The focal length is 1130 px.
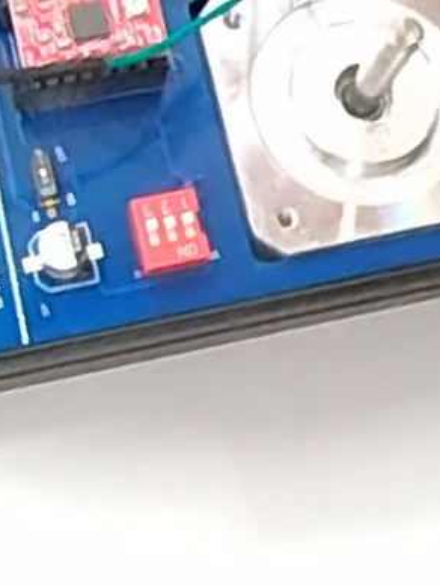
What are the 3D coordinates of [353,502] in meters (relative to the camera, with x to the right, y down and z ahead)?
(0.021, 0.034, 0.192)

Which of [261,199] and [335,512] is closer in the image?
[261,199]

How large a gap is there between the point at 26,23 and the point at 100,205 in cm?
2.8

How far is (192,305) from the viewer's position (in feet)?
0.522

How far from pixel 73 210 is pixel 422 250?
5.0 cm

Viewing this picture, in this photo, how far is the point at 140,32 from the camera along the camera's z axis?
0.152 meters

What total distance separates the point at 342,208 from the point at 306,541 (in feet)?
0.189

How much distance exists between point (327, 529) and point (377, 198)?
0.058 metres

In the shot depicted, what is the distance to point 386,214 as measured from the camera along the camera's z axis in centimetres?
16.3

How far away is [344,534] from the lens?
0.189 metres

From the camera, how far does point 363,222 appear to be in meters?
0.163

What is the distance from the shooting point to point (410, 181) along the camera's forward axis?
0.164 metres

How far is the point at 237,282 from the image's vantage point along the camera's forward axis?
0.160 m

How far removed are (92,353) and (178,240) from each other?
0.065ft

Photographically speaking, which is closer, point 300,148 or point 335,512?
point 300,148

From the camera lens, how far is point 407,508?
192 mm

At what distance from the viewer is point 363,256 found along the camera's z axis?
0.534ft

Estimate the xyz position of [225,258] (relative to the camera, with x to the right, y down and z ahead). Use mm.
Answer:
(1, -5, 160)

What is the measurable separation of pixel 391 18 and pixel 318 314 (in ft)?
0.149

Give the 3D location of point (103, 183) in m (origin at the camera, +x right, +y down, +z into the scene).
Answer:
(-0.017, -0.016, 0.161)
